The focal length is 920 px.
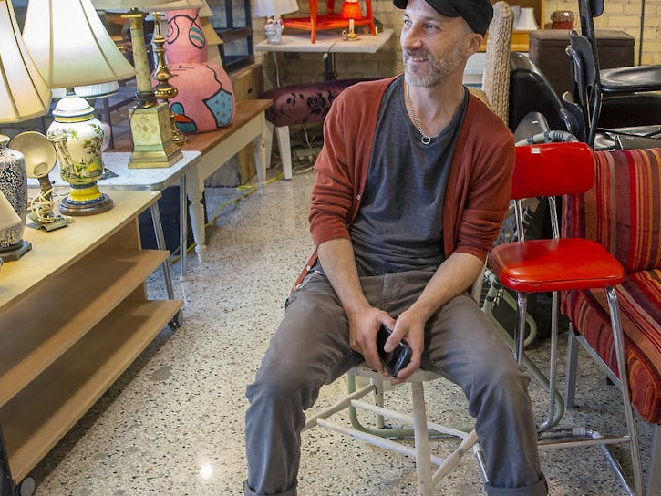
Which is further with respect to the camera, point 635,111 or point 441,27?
point 635,111

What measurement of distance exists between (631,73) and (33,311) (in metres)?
2.79

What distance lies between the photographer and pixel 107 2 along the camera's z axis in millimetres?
3577

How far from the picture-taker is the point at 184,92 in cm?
445

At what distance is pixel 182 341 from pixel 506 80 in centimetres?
165

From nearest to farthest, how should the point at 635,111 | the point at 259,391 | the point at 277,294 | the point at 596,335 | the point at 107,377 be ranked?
1. the point at 259,391
2. the point at 596,335
3. the point at 107,377
4. the point at 277,294
5. the point at 635,111

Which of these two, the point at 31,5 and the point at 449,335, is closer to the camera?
the point at 449,335

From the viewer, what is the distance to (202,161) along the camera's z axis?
4.22m

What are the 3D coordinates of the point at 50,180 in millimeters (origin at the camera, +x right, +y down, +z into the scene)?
(-1015, -242, 3500)

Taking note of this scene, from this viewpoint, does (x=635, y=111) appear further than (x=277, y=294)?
Yes

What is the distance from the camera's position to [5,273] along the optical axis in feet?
8.67

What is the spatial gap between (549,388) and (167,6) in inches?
83.1

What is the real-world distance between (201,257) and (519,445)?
2.67 m

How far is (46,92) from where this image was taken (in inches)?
110

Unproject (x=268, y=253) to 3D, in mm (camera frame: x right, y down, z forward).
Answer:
(-289, 30, 4416)

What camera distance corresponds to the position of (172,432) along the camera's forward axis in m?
2.88

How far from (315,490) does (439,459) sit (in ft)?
1.25

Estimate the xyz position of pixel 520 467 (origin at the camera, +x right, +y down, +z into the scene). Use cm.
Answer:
(41, 48, 195)

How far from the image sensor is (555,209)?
2.64 metres

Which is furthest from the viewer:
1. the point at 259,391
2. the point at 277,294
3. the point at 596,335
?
the point at 277,294

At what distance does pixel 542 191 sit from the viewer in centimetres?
245

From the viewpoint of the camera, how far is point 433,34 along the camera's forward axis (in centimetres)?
215

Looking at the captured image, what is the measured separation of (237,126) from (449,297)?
2776 mm
